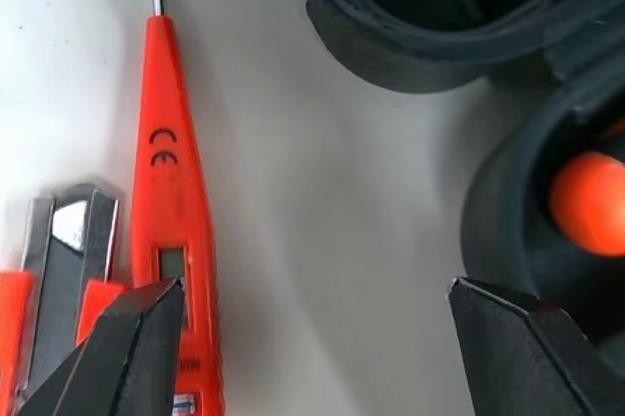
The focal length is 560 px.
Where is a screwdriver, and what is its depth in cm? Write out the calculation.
Pixel: (173, 245)
Opposite edges: (130, 228), (210, 223)
Apparent size = sqrt((210 - 130)^2 + (228 - 223)^2) = 80 px
True size: about 1.7 cm
Depth = focal length * true size / apparent size = 560 * 1.7 / 80 = 11.9 cm
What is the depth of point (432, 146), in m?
0.13
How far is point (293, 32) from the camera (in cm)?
12.6
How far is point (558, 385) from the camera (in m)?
0.07
